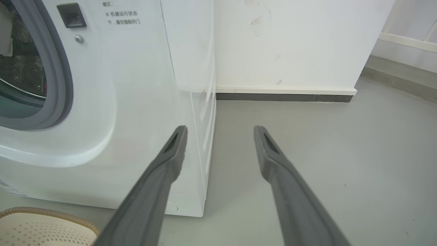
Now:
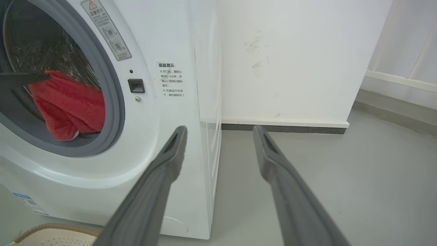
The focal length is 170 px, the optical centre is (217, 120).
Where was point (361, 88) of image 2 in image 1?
[372, 53]
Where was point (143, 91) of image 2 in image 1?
[84, 25]
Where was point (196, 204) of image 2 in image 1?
[183, 182]
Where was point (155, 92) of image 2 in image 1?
[95, 20]
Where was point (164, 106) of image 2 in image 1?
[113, 44]
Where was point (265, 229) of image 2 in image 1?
[264, 205]
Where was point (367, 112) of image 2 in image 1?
[375, 80]
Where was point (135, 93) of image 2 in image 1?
[73, 29]
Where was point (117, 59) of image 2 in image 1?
out of view
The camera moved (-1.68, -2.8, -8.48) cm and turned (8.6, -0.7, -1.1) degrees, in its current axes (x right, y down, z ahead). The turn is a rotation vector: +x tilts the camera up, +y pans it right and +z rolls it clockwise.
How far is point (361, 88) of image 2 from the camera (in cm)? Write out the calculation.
Same point in image 1: (372, 53)
Lens distortion: too large to triangulate
Estimated depth ≈ 126.7 cm
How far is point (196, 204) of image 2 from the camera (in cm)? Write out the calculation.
Same point in image 1: (183, 182)
Lens distortion: small
Corrected for the turn = (183, 182) rotated by (-8.6, 0.7, 1.1) degrees = (181, 212)
Shift in x = 181 - 196 = -15 px
Pixels from centre = 181 - 217 = -36 px
Depth = (focal length · move right - pixels from centre · move ahead) / shift = (170 · (-1.68) - (-36) · (-8.48)) / (-15) = (-285.6 - 305.28) / (-15) = -590.88 / (-15) = 39.4 cm
